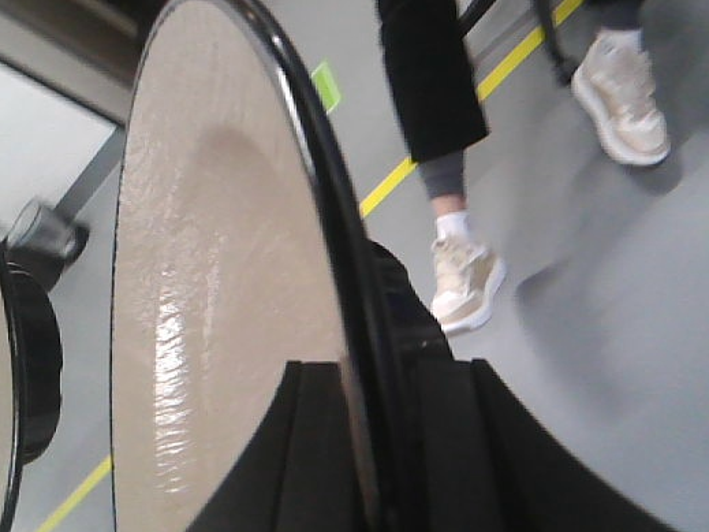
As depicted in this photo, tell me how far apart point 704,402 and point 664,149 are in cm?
46.2

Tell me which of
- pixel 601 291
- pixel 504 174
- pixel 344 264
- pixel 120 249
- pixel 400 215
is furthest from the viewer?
pixel 400 215

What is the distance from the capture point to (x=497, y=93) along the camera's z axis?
5.575 ft

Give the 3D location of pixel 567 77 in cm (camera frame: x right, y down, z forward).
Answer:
(48.0, -42.6, 149.3)

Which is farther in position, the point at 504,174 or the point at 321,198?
the point at 504,174

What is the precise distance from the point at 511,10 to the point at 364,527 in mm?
1956

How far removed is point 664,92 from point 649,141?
138 millimetres

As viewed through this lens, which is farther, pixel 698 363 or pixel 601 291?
pixel 601 291

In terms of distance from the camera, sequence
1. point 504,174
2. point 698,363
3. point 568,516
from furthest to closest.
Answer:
point 504,174, point 698,363, point 568,516

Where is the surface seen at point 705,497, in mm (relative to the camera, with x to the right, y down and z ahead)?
(490, 322, 952)

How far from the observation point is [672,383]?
3.410 feet

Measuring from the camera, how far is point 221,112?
0.182m

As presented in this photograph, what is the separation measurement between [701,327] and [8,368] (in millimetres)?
1008

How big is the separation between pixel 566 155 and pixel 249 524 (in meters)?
1.371

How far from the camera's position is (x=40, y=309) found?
0.330 meters

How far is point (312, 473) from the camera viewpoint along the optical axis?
0.086 m

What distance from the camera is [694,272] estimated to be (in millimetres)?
1079

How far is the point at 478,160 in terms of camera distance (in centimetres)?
153.7

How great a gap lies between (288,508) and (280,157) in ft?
0.313

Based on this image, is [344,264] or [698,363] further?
[698,363]

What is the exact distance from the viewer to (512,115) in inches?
62.67

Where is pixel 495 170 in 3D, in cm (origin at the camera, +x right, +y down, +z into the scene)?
(31.8, -21.7, 150.9)

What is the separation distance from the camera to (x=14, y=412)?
0.981 ft
